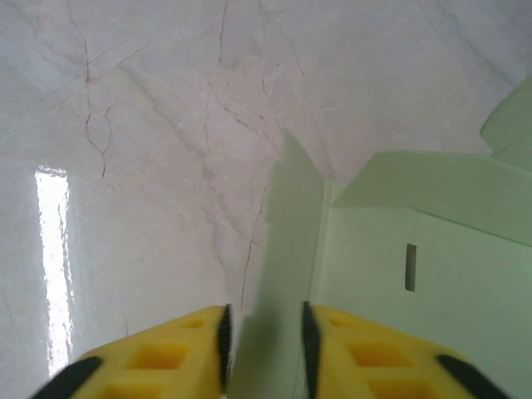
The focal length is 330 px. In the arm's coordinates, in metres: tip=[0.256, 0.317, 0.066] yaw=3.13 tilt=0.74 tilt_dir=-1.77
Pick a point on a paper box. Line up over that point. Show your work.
Paper box: at (432, 266)
Going straight down, the gripper lands at: (247, 311)
Error right in the picture ≈ 0.085 m
Error up in the picture ≈ 0.019 m
Picture right, in the arm's axes = (cos(yaw), sin(yaw)) = (cos(3.13), sin(3.13)) = (-1.000, 0.012)
Picture up, in the arm's axes = (-sin(yaw), cos(yaw)) = (-0.012, -1.000)
Move = error right * picture right + error up * picture up = 0.085 * (-1.000, 0.012) + 0.019 * (-0.012, -1.000) = (-0.085, -0.018) m
Goal = tip + move = (0.256, 0.317) + (-0.085, -0.018) = (0.171, 0.299) m
Distance to move = sqrt((-0.085)^2 + (-0.018)^2) = 0.087 m
Lined up already (within 0.02 m)? 0.087 >= 0.02, so no
